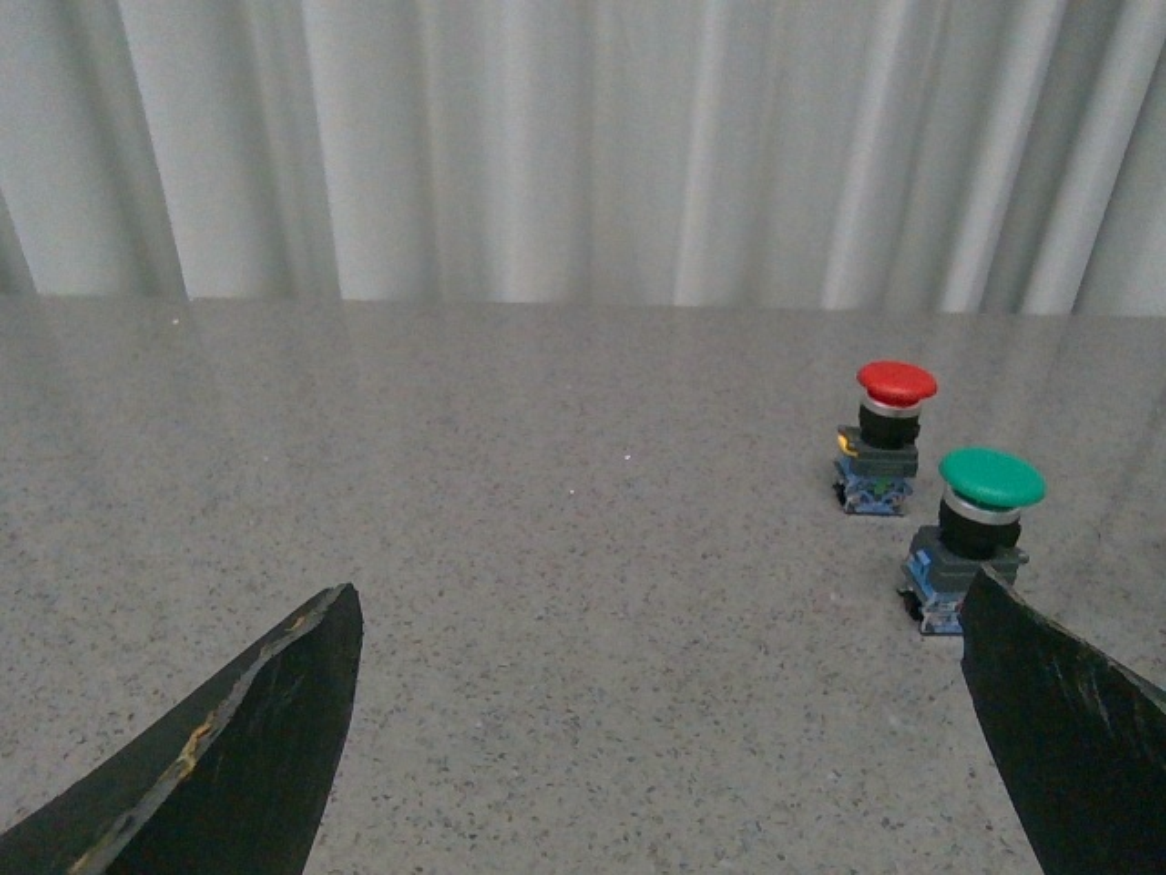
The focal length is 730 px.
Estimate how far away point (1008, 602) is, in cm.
9.1
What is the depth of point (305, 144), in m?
0.63
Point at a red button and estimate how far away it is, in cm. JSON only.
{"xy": [897, 383], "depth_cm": 35.3}
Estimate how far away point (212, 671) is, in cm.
28.6
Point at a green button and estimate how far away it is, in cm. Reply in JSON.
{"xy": [990, 478], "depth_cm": 27.9}
